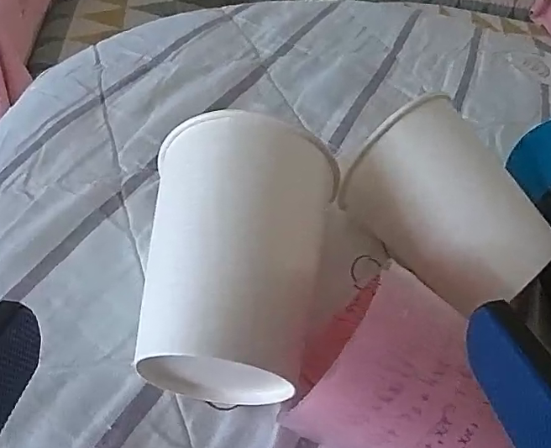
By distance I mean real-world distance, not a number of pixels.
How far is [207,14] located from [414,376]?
313mm

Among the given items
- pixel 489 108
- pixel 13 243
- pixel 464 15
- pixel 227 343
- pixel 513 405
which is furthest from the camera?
pixel 464 15

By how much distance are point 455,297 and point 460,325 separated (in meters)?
0.04

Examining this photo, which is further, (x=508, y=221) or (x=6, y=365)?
(x=508, y=221)

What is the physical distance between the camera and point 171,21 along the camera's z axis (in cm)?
34.7

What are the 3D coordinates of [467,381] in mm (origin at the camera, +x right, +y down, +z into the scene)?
(55, 46, 137)

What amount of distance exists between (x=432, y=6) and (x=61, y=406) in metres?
1.37

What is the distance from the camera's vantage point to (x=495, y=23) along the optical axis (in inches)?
50.31

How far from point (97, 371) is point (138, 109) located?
6.02 inches

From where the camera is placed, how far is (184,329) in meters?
0.14

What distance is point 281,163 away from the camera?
0.562ft

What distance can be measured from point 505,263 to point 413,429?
7.6cm

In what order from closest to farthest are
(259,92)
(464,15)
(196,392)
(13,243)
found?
(196,392) < (13,243) < (259,92) < (464,15)

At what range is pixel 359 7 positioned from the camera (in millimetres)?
412

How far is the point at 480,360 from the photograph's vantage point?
0.11m

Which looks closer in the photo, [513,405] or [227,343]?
[513,405]

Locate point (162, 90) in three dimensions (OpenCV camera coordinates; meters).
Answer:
(-0.065, -0.076, 0.285)

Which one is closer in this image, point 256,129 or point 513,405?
point 513,405

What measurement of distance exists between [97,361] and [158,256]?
0.05 metres

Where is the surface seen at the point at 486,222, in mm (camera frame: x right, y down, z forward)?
(79, 1, 184)

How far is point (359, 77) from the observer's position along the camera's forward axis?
33.1 cm

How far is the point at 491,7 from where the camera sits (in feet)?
4.33

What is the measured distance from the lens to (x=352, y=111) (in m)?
0.30
